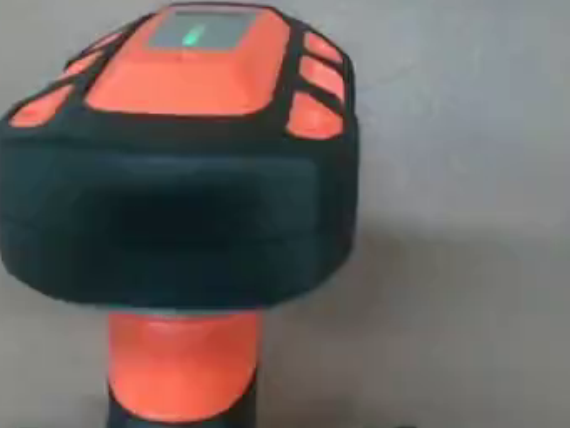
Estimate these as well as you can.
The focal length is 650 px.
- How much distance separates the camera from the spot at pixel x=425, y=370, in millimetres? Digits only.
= 199
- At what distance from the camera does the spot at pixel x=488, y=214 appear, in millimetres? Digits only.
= 196
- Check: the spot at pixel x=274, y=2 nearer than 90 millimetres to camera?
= no
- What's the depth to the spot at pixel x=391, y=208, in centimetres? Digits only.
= 19.6
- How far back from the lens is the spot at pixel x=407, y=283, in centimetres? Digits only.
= 19.7
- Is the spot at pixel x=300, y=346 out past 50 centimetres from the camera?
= no
